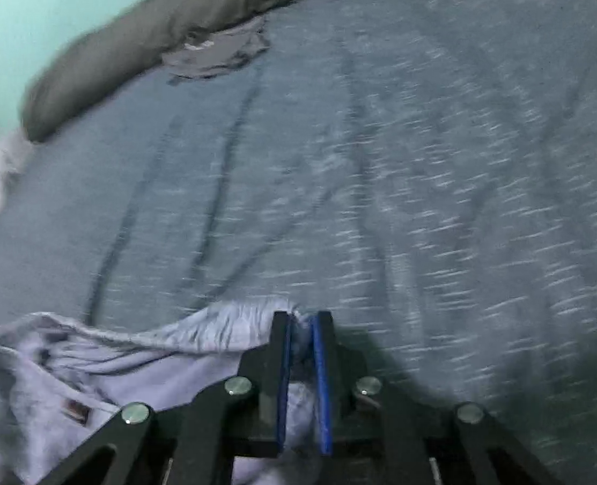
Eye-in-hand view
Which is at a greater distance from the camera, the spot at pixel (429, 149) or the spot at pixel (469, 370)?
spot at pixel (429, 149)
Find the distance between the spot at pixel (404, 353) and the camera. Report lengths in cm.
13.0
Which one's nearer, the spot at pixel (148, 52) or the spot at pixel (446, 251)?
spot at pixel (446, 251)
